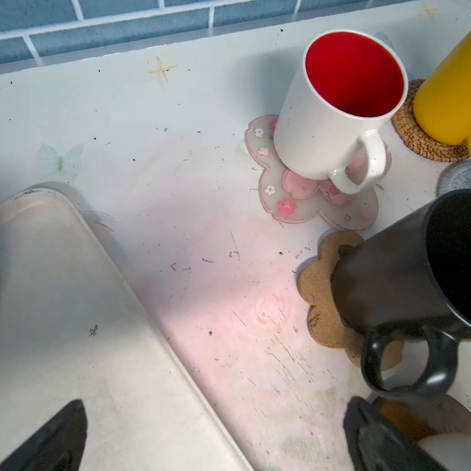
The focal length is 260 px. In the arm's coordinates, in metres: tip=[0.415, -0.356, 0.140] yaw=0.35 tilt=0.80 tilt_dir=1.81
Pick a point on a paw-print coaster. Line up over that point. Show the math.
Paw-print coaster: at (316, 282)
Spot straight below the gripper: (198, 369)
Offset right in the picture ≈ 0.103 m
Offset up in the picture ≈ 0.068 m
Picture right, in the arm's axes = (cos(yaw), sin(yaw)) = (cos(0.35), sin(0.35)) = (0.939, 0.343)
Picture up, in the arm's axes = (-sin(yaw), cos(yaw)) = (-0.343, 0.939)
Move = offset right × picture right + offset up × picture up = 0.103 × (0.939, 0.343) + 0.068 × (-0.343, 0.939) = (0.073, 0.099) m
Target = tip + move = (0.415, -0.356) + (0.073, 0.099) = (0.488, -0.257) m
Distance to move = √(0.073² + 0.099²) = 0.123 m
Lined up before moving (within 0.02 m)? 0.123 ≥ 0.02, so no
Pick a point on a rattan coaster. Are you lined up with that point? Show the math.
Rattan coaster: at (418, 135)
Spot straight below the gripper: (198, 369)
Offset right in the picture ≈ 0.238 m
Offset up in the picture ≈ 0.223 m
Picture right, in the arm's axes = (cos(yaw), sin(yaw)) = (cos(0.35), sin(0.35)) = (0.939, 0.343)
Picture up, in the arm's axes = (-sin(yaw), cos(yaw)) = (-0.343, 0.939)
Move = offset right × picture right + offset up × picture up = 0.238 × (0.939, 0.343) + 0.223 × (-0.343, 0.939) = (0.147, 0.291) m
Target = tip + move = (0.415, -0.356) + (0.147, 0.291) = (0.562, -0.065) m
Distance to move = √(0.147² + 0.291²) = 0.326 m
Lined up (within 0.02 m)? 0.326 ≥ 0.02, so no
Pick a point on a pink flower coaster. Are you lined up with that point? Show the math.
Pink flower coaster: at (296, 199)
Spot straight below the gripper: (198, 369)
Offset right in the picture ≈ 0.094 m
Offset up in the picture ≈ 0.144 m
Picture right, in the arm's axes = (cos(yaw), sin(yaw)) = (cos(0.35), sin(0.35)) = (0.939, 0.343)
Picture up, in the arm's axes = (-sin(yaw), cos(yaw)) = (-0.343, 0.939)
Move = offset right × picture right + offset up × picture up = 0.094 × (0.939, 0.343) + 0.144 × (-0.343, 0.939) = (0.039, 0.167) m
Target = tip + move = (0.415, -0.356) + (0.039, 0.167) = (0.454, -0.189) m
Distance to move = √(0.039² + 0.167²) = 0.171 m
Lined up (within 0.02 m)? 0.171 ≥ 0.02, so no
